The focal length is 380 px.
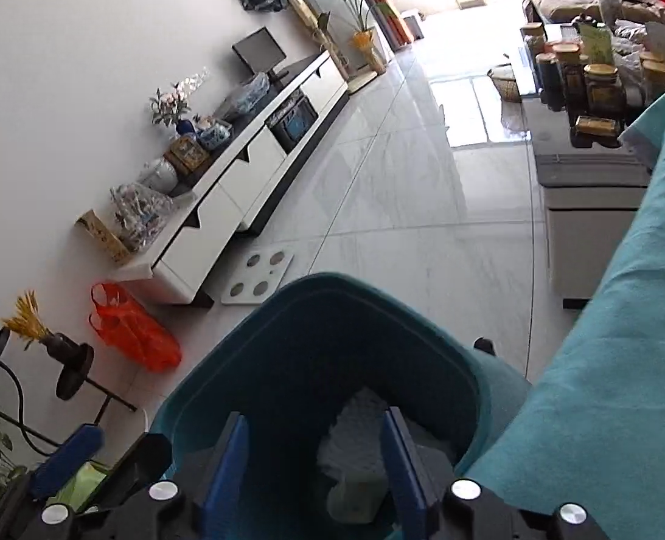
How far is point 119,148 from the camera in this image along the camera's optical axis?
1547mm

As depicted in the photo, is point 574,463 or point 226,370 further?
point 226,370

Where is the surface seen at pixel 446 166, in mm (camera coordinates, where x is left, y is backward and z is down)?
(-486, -1517, -456)

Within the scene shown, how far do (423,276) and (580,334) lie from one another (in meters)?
1.056

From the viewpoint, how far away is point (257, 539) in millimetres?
222

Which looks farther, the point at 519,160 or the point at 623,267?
the point at 519,160

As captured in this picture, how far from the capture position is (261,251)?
1671 millimetres

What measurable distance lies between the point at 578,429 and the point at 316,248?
56.30 inches

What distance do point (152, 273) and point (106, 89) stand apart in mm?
1045

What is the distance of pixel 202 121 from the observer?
6.056 feet

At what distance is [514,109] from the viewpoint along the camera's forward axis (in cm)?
161.5

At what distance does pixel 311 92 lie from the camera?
7.392 ft

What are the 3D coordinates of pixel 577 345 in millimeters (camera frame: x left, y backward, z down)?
(-85, -107, 22)

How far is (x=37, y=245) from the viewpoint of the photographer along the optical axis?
1.207 metres

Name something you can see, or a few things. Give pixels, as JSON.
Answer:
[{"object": "pale paper cup", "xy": [355, 498]}]

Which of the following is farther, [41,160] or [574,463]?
[41,160]

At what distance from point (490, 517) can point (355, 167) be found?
6.169ft

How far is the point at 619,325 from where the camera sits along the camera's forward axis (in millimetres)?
101
